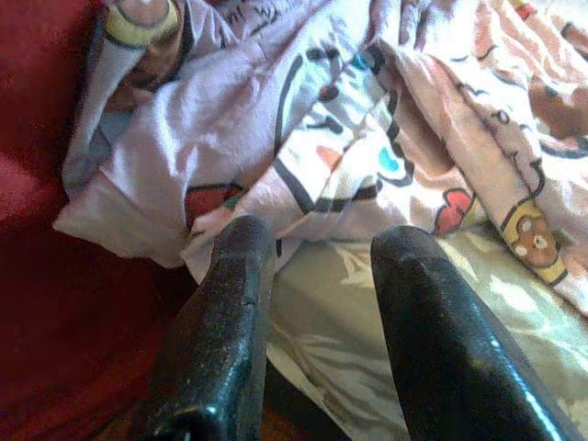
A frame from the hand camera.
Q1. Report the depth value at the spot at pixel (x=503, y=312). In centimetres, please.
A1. 30.8 cm

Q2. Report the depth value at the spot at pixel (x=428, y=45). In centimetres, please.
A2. 49.4 cm

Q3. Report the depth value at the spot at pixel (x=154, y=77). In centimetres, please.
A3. 28.6 cm

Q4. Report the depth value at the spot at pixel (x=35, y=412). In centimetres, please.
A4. 42.5 cm

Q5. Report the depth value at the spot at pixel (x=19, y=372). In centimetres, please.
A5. 36.9 cm

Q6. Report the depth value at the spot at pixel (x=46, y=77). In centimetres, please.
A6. 22.8 cm

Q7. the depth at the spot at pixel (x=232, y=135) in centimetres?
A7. 28.3 cm

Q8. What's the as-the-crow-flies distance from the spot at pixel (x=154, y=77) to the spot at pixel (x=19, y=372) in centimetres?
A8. 31.9 cm

